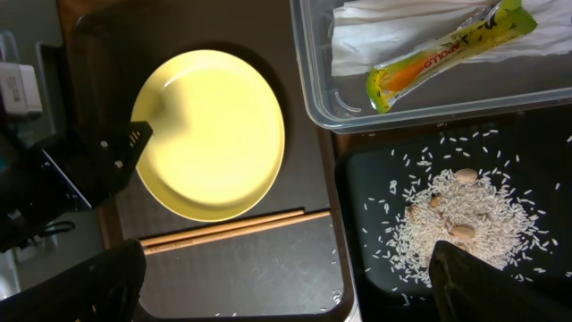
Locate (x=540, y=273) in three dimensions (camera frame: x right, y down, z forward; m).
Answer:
(0.232, 0.103, 0.260)

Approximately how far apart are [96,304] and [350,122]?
0.783 ft

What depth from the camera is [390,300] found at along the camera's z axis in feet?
0.967

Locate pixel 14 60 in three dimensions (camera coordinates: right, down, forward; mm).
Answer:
(-293, -108, 314)

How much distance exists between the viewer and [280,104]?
1.007 ft

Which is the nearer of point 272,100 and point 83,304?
point 83,304

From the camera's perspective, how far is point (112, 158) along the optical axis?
25.6cm

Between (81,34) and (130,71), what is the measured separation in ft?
0.268

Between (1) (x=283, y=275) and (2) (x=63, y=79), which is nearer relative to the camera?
(1) (x=283, y=275)

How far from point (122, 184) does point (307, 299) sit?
22.2cm

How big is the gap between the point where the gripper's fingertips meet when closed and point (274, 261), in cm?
24.2

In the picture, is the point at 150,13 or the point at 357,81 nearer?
the point at 357,81

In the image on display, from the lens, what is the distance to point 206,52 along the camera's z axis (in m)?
0.315

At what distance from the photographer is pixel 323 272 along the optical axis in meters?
0.310

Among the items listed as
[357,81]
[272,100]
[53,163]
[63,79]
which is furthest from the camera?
[63,79]

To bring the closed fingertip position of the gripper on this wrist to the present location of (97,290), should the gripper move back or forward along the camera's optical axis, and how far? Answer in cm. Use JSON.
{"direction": "back", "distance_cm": 2.3}

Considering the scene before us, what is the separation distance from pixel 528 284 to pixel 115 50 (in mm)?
500

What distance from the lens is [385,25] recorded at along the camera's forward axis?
0.256 m

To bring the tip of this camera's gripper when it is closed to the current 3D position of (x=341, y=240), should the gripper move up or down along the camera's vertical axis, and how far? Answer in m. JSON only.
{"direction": "down", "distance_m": 0.048}

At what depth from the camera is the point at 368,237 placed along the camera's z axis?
296 millimetres

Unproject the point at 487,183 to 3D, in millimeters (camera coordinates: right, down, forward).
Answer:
(189, 22, 266)

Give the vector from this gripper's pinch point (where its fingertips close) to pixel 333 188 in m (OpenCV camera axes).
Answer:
(0.052, -0.005, 0.205)

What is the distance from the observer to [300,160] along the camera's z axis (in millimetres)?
307

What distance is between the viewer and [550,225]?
256 millimetres

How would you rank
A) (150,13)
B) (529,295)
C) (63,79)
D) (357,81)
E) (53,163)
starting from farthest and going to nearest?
(63,79) → (150,13) → (357,81) → (53,163) → (529,295)

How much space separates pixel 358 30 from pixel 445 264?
23.1 centimetres

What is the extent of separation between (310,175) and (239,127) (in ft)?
0.307
